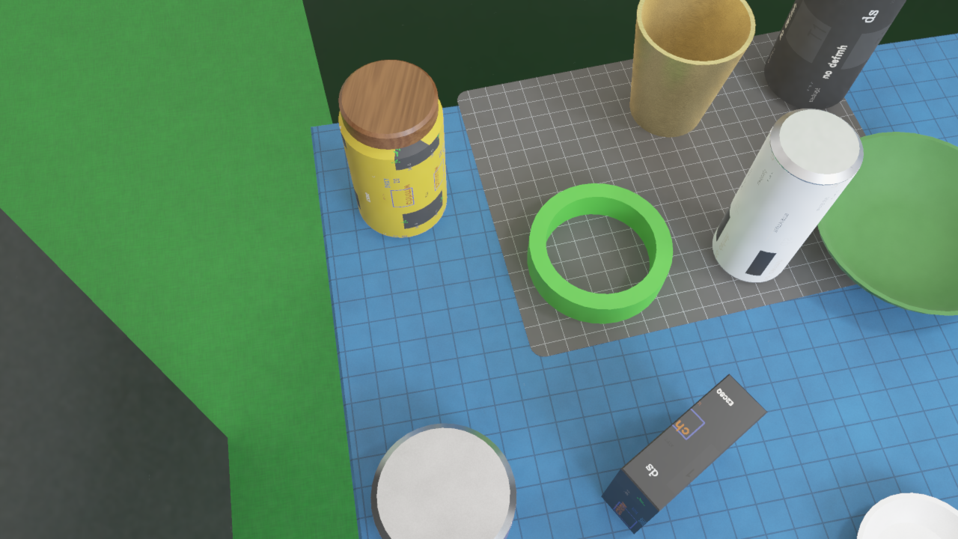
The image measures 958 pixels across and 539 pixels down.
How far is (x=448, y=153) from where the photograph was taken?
0.621 metres

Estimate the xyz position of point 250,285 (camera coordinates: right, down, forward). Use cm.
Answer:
(-39.6, 2.8, 141.2)

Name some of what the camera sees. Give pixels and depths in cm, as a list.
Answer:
- cup [677, 81]: 55.9 cm
- bowl [900, 223]: 59.1 cm

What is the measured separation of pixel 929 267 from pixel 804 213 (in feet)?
0.516

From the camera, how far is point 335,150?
621 mm

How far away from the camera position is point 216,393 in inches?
52.12

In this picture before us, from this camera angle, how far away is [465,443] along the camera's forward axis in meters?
0.484

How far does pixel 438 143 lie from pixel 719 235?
0.676ft

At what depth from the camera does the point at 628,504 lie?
1.535ft

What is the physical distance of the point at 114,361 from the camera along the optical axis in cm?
86.2

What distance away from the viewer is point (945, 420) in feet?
1.738

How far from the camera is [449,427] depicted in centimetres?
48.9

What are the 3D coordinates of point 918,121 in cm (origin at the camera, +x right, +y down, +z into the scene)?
(34.5, -11.6, 63.9)

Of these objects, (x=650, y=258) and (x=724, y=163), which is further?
(x=724, y=163)

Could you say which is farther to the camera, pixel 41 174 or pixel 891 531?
pixel 41 174

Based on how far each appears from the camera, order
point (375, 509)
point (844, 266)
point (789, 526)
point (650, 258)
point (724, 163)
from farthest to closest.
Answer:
point (724, 163)
point (650, 258)
point (844, 266)
point (789, 526)
point (375, 509)

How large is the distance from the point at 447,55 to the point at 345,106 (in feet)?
1.945

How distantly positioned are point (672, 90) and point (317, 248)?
0.976 metres
